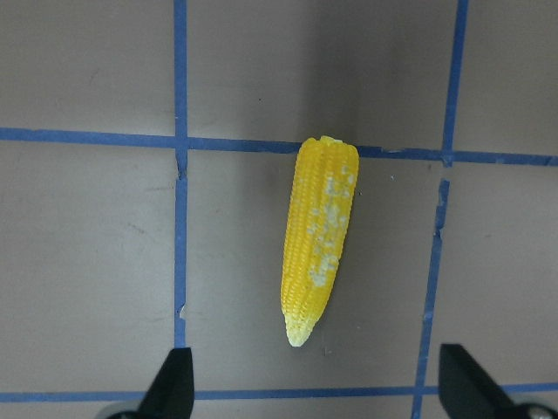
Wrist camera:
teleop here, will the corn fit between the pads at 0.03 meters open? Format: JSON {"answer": false}
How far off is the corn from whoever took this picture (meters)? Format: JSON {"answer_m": 0.319}
